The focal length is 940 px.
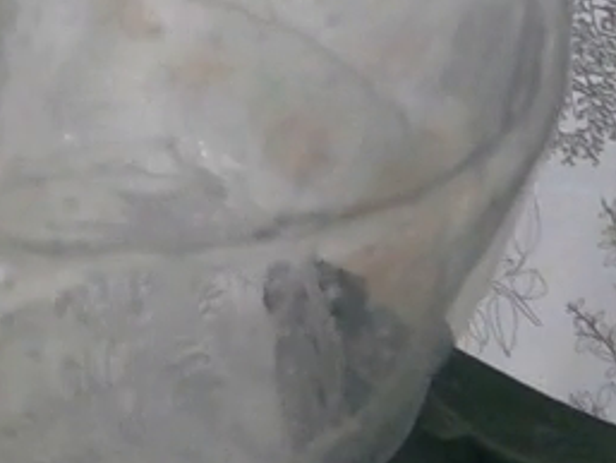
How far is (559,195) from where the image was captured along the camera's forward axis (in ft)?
0.993

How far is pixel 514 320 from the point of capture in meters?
0.298

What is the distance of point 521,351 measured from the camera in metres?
0.297

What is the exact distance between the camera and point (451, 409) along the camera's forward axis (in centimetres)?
9.0

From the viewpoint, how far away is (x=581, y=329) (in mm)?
298

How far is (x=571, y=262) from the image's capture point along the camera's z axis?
30.0 cm

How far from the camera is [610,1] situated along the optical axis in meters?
0.310
